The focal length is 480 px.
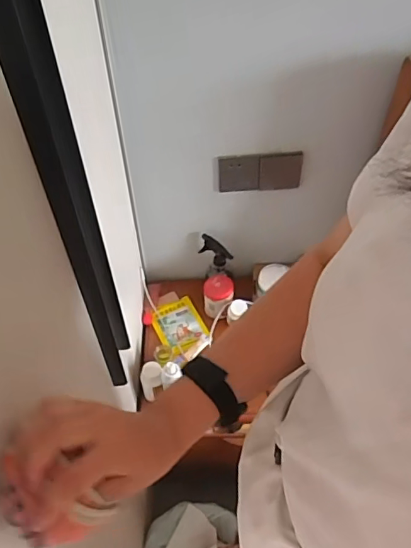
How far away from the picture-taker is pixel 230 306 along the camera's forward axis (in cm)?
107.7

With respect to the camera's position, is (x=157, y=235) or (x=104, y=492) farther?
(x=157, y=235)

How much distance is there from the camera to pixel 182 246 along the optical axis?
1155mm

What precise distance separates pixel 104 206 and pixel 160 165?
14.5 centimetres

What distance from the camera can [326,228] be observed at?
112.6 cm

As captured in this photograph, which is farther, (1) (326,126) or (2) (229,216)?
(2) (229,216)

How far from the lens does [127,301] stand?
120.8 centimetres

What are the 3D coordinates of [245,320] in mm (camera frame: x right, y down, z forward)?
(36, 45, 451)

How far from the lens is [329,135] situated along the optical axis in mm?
977

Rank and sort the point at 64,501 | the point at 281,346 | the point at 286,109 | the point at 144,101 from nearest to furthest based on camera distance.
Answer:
the point at 64,501 → the point at 281,346 → the point at 144,101 → the point at 286,109

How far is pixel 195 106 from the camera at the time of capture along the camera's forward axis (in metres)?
0.87

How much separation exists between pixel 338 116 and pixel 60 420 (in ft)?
2.70

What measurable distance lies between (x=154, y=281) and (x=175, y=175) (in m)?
0.32

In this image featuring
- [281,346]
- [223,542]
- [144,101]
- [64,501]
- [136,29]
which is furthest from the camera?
[223,542]

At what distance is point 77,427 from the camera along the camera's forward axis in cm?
32.9

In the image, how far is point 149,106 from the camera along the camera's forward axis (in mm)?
837

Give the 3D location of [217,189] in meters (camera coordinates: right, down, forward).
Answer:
(0.020, -0.176, 1.038)

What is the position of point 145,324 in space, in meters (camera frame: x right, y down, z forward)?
(-0.151, 0.125, 1.152)

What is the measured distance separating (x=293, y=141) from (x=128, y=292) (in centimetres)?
52.5

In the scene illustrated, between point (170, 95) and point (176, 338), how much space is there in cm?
54.3

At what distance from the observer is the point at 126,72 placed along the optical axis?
76.0cm

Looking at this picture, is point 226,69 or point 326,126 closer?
point 226,69

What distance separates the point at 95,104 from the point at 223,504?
897 mm
